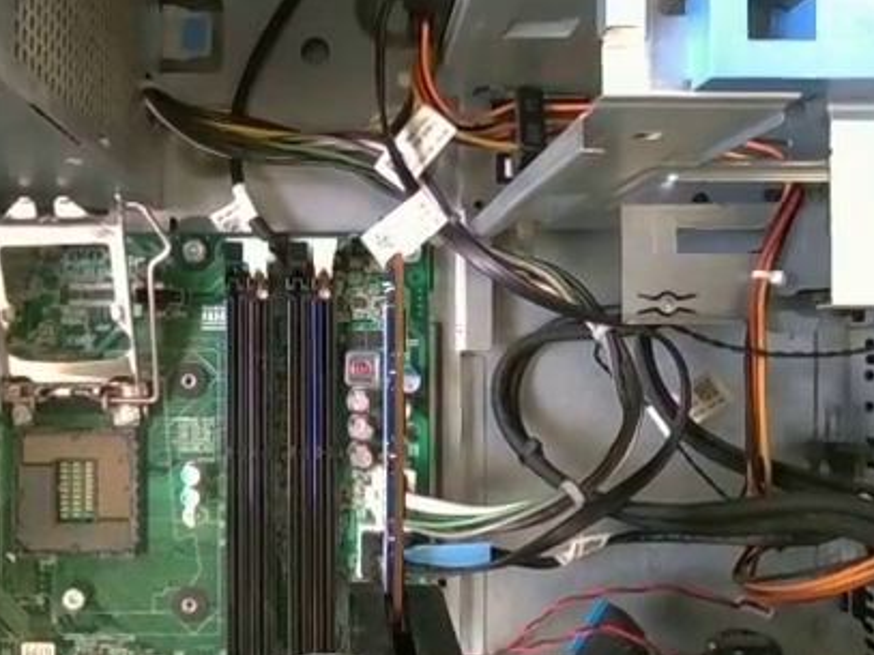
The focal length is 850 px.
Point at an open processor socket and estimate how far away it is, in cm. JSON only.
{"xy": [80, 479], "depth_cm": 28.2}
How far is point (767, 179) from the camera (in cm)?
19.7
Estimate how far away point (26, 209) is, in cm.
25.9
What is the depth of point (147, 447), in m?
0.28
